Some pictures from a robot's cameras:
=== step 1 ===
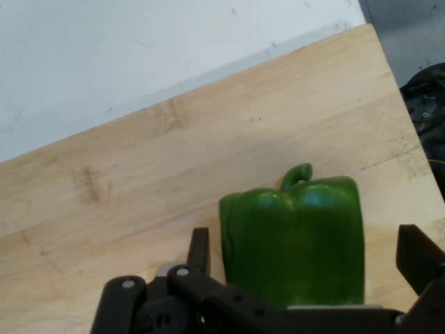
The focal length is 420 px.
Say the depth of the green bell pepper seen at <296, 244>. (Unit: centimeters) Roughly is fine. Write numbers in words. Eighteen centimetres.
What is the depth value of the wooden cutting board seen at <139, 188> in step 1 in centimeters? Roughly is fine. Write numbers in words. Twenty-five centimetres.
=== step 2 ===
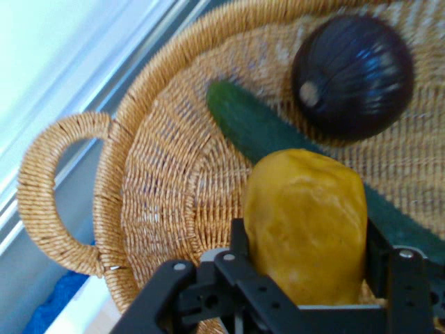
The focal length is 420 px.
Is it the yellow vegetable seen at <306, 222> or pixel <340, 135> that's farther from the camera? Pixel <340, 135>.
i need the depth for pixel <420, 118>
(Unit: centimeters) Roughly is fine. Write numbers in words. Thirty-one centimetres.
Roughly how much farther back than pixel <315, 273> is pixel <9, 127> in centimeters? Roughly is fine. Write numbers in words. Twenty-eight centimetres.
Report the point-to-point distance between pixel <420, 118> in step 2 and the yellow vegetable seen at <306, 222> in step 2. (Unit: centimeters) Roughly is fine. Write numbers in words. Twenty centimetres.
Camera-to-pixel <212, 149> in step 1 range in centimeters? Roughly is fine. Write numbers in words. Twenty-four centimetres.
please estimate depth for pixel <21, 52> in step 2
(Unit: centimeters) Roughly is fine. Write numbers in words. Forty-two centimetres.
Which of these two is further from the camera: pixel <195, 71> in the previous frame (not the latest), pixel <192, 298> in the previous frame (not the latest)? Pixel <195, 71> in the previous frame (not the latest).
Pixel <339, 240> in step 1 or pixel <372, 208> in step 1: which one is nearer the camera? Pixel <339, 240> in step 1.
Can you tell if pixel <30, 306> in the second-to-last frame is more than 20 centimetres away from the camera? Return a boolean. True
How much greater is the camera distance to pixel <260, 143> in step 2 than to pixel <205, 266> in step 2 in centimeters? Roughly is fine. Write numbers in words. Fifteen centimetres.
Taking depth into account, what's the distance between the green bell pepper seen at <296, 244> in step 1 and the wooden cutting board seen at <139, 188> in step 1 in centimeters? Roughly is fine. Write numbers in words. Ten centimetres.
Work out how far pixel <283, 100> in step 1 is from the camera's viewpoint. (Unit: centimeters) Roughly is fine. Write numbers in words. Twenty-four centimetres.
